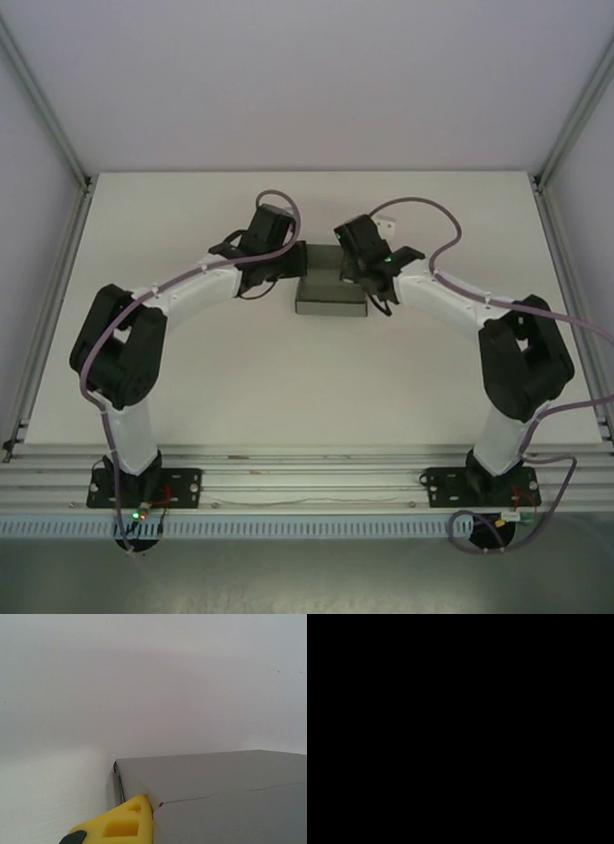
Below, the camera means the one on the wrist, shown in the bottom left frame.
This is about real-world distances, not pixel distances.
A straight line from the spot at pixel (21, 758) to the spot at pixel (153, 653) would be 0.167 meters long.
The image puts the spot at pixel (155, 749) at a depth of 0.216 meters.
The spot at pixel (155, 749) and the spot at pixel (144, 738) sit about 0.017 meters from each other.
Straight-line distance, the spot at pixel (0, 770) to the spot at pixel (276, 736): 0.313 meters.
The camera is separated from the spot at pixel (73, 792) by 0.178 meters.
